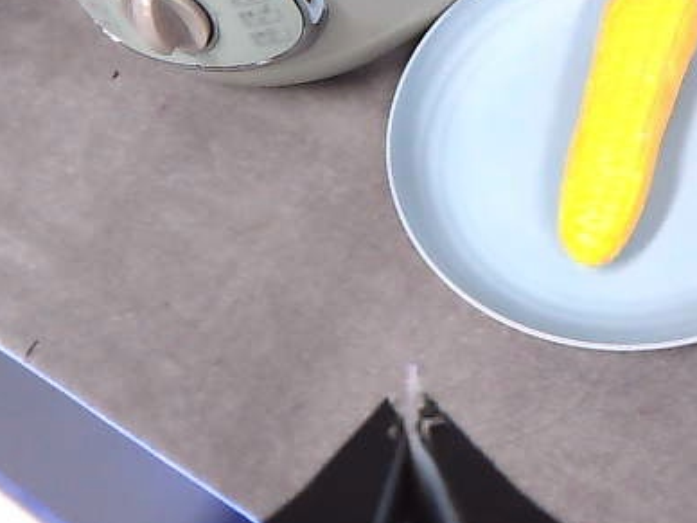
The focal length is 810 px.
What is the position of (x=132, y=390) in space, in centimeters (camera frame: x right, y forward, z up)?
(-9.8, 37.8, -5.9)

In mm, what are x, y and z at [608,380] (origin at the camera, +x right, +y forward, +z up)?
(102, 313, -47)

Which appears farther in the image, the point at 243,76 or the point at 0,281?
the point at 0,281

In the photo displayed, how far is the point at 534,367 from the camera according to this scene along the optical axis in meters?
0.324

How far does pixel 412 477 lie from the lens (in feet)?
0.366

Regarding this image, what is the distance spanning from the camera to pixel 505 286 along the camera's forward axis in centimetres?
33.2

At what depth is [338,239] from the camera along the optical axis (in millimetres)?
376

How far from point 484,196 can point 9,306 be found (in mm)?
241

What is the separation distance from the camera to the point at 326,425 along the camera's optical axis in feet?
1.123

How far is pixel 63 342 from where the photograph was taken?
0.400 m

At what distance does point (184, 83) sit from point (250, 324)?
0.492 ft

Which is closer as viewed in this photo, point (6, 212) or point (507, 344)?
point (507, 344)

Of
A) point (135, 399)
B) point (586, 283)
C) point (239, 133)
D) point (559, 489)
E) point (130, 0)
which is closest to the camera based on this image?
point (559, 489)

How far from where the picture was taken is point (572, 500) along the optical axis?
0.300m

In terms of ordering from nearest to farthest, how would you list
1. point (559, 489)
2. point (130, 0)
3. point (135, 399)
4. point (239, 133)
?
point (559, 489) → point (130, 0) → point (135, 399) → point (239, 133)

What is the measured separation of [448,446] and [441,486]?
1.2cm

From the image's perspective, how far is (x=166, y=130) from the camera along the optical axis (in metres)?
0.434

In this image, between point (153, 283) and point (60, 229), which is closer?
point (153, 283)

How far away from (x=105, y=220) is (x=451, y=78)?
7.43 inches

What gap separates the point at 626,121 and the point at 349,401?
16.1cm

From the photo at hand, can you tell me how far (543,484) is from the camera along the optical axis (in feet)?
1.002

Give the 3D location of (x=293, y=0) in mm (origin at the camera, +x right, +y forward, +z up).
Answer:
(-22, 335, 107)

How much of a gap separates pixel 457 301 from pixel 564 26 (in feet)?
0.468
